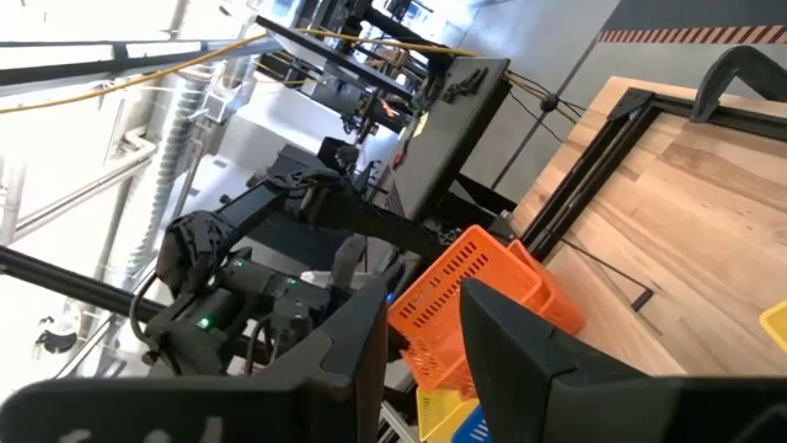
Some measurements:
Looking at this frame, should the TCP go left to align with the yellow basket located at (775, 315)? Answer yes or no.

No

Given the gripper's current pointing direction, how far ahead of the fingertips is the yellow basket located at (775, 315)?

The yellow basket located at (775, 315): 18.7 cm.

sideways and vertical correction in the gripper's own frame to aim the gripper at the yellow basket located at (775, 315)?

Go 30.9 cm to the right and 13.1 cm down.

